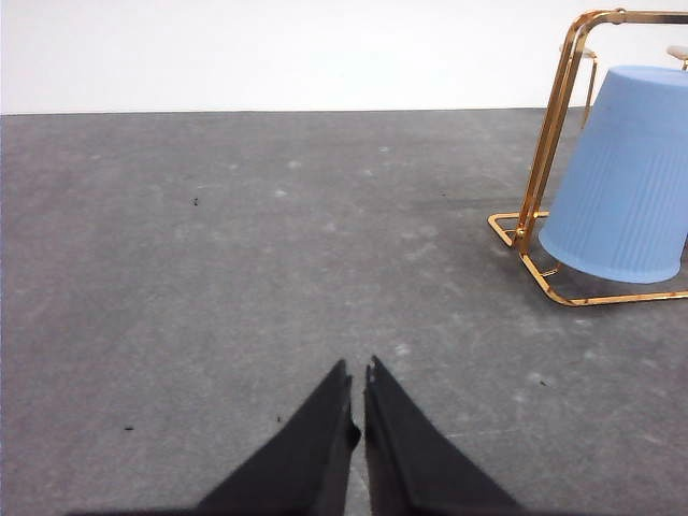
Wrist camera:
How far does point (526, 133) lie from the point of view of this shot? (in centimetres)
64 cm
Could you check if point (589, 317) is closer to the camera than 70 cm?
Yes
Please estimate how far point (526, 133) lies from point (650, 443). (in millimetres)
476 mm
